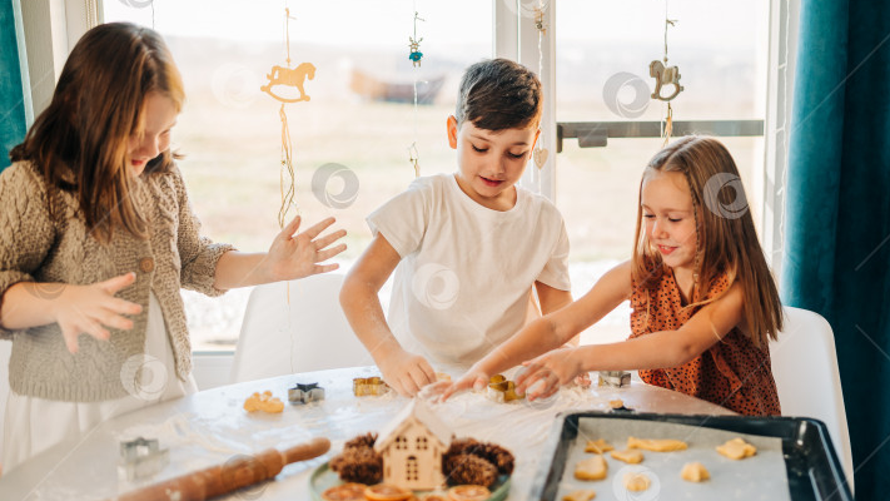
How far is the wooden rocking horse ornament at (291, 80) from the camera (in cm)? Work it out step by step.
Opposite edges: (266, 77), (314, 77)
Actual span parallel to the image plane ≈ 11.4 cm
Span in the image = 314 − 266 = 48 px
Focal length ≈ 830 px
Distance = focal length × actual span ÷ span in the image = 830 × 11.4 ÷ 48 = 197.1 cm
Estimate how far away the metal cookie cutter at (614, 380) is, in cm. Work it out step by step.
Opposite edges: (598, 379), (631, 379)
Actual span parallel to the image plane ≈ 5.7 cm
Span in the image = 631 − 598 = 33 px
Distance = focal length × actual span ÷ span in the image = 830 × 5.7 ÷ 33 = 143.4 cm
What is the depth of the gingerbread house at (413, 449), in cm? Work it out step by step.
Opposite edges: (413, 398), (413, 490)
Actual span parallel to the image plane ≈ 10.6 cm
Span in the image = 490 − 398 = 92 px
Distance = focal length × actual span ÷ span in the image = 830 × 10.6 ÷ 92 = 95.6 cm
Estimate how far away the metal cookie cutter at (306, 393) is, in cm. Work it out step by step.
Opposite edges: (287, 394), (324, 392)
Actual span parallel to the image plane ≈ 5.9 cm
Span in the image = √((324 − 287)² + (394 − 392)²) = 37 px
Distance = focal length × actual span ÷ span in the image = 830 × 5.9 ÷ 37 = 132.4 cm
